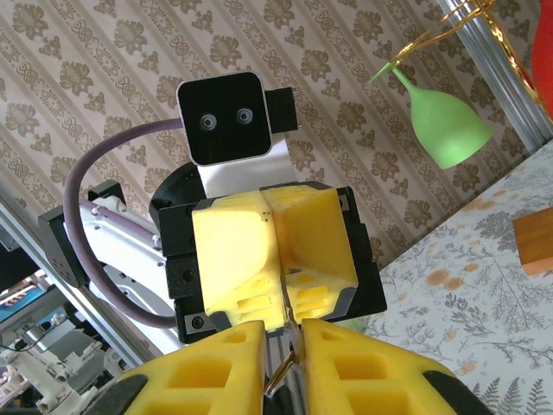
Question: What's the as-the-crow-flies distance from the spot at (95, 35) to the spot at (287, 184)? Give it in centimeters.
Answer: Estimated: 75.8 centimeters.

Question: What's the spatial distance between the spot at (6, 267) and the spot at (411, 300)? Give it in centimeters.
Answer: My estimate is 105.3 centimeters.

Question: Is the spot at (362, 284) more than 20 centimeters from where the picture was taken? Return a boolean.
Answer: false

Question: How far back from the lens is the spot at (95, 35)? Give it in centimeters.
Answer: Around 70.7 centimeters.

